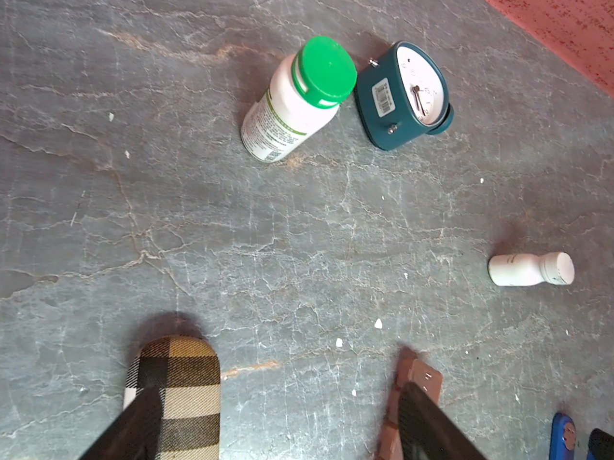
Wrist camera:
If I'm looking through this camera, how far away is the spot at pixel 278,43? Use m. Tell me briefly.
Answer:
Its depth is about 0.318 m.
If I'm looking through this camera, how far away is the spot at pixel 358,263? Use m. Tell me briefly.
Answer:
Its depth is about 0.329 m.
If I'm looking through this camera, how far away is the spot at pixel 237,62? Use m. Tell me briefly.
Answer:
Its depth is about 0.293 m.
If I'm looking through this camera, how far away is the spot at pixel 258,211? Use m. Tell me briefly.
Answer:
Its depth is about 0.283 m.
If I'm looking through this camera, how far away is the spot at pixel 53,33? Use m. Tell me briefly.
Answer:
Its depth is about 0.221 m.
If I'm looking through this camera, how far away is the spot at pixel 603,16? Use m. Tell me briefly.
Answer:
Its depth is about 0.546 m.
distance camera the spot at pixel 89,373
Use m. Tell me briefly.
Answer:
Estimated at 0.208 m.
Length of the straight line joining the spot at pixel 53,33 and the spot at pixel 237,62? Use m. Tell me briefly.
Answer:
They're about 0.142 m apart.
